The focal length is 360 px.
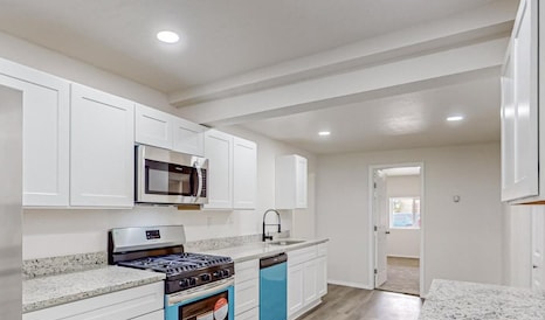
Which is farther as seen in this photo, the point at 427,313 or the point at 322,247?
the point at 322,247

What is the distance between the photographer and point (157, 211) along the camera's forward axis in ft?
10.3

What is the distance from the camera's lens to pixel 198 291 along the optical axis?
2.58 m

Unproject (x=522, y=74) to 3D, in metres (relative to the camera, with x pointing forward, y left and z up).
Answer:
(1.33, -0.84, 0.29)

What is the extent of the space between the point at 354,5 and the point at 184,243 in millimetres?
2482

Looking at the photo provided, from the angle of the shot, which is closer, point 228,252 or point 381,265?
point 228,252

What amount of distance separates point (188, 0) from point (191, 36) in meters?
0.40

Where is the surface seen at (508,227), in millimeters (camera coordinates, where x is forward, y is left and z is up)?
(5103, -3087, -901)

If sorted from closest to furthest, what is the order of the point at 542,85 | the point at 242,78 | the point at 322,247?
the point at 542,85, the point at 242,78, the point at 322,247

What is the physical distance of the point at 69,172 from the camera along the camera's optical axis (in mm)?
2120

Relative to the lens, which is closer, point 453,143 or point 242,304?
point 242,304

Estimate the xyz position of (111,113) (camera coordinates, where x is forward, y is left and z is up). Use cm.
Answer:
(245, 114, 33)

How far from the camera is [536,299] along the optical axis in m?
1.90

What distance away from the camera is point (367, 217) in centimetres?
639

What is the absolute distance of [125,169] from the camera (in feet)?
8.25

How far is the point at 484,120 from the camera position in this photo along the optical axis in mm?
4390

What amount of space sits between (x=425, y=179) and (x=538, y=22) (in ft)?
17.4

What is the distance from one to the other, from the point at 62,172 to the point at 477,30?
100 inches

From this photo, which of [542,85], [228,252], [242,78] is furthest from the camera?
[228,252]

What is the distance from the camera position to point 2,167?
1044mm

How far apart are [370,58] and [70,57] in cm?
210

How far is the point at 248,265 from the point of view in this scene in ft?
11.2

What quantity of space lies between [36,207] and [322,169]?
5464mm
